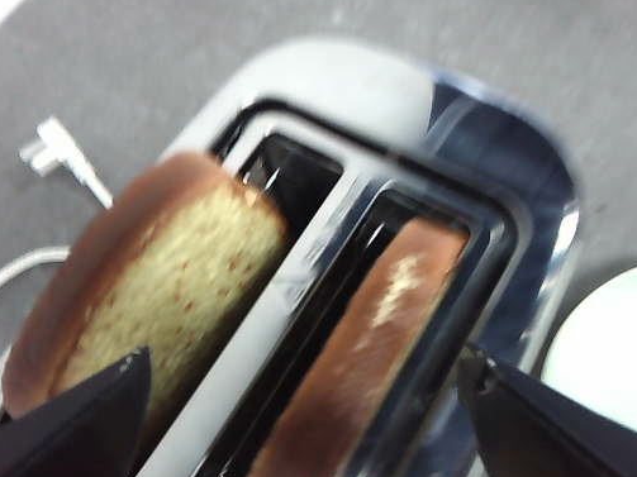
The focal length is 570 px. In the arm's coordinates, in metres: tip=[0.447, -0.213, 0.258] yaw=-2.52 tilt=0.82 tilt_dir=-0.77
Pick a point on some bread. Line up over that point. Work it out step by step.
Bread: pixel (350, 387)
Spot straight below the gripper: (317, 380)
Gap right in the picture ≈ 0.008 m
Gap up in the picture ≈ -0.002 m
Picture right, in the arm's axes = (cos(yaw), sin(yaw)) = (cos(-2.52), sin(-2.52)) = (-0.813, -0.582)
Picture up, in the arm's axes = (-sin(yaw), cos(yaw)) = (0.582, -0.813)
Move = gap right * picture right + gap up * picture up = 0.008 * (-0.813, -0.582) + (-0.002) * (0.582, -0.813) = (-0.008, -0.003) m
Target = tip + move = (0.447, -0.213) + (-0.008, -0.003) = (0.439, -0.216) m
Length of the move = sqrt((-0.008)^2 + (-0.003)^2) = 0.009 m
Lined up to begin with (within 0.02 m)? 0.009 < 0.02, so yes
